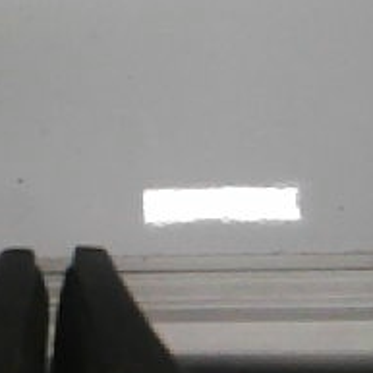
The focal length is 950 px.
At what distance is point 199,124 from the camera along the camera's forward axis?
185 mm

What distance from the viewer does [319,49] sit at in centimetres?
18.7

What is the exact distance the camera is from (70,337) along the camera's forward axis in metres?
0.10

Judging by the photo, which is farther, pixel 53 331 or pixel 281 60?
pixel 281 60

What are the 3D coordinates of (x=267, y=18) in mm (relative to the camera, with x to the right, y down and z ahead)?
(16, -32, 185)

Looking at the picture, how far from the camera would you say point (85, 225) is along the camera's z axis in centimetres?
18.4

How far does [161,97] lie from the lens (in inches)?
7.25

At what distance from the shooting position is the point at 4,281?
0.10 meters

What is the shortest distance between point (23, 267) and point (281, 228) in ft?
0.30

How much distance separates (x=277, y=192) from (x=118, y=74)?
3.8 centimetres

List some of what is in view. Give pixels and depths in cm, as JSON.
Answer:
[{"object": "grey rail", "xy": [360, 298], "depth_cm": 19.0}]

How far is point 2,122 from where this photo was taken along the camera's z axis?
7.14 inches

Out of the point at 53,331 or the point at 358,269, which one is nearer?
the point at 53,331

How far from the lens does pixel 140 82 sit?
0.18 metres

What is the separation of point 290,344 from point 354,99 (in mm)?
47

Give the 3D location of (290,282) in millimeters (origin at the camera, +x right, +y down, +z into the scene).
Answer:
(19, 18, 189)

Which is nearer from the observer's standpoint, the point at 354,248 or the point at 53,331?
the point at 53,331
